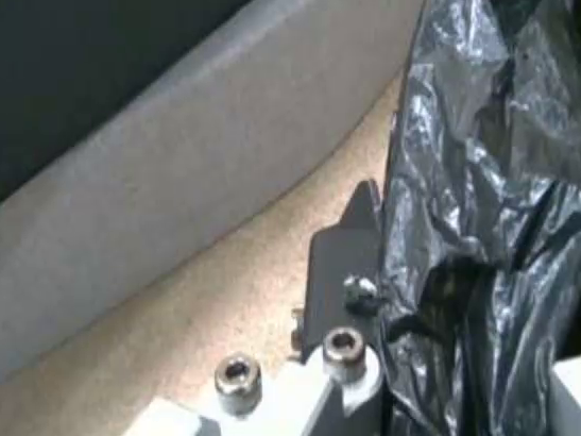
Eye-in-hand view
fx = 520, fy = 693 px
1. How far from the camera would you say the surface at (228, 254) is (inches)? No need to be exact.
24
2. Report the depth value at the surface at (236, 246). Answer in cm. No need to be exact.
62
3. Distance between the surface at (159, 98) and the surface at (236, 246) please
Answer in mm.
164
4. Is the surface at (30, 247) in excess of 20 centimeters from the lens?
yes
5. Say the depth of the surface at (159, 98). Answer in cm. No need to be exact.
53
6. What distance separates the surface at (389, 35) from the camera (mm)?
682
